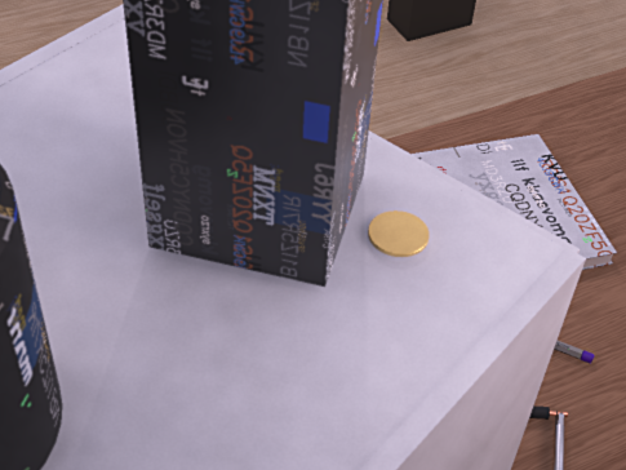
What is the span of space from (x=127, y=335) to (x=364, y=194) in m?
0.12

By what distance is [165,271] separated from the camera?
39.8cm

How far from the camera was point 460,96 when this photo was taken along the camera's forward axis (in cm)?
204.2

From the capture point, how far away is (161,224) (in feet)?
1.29

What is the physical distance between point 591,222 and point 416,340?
0.51 m

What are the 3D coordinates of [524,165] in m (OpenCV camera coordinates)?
(0.188, -0.061, 0.892)

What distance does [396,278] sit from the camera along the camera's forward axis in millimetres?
401

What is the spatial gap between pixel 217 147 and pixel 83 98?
0.14 metres

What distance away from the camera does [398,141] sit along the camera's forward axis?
0.93 m

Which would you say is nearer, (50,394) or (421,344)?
(50,394)

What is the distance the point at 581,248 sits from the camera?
2.701 ft

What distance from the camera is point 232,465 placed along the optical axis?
33.9cm

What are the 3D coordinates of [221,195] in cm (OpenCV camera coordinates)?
(-3.4, -1.5, 37.5)

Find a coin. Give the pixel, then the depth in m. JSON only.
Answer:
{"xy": [398, 234], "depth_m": 0.416}

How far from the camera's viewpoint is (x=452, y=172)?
2.891 ft

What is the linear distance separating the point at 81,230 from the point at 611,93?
715 mm
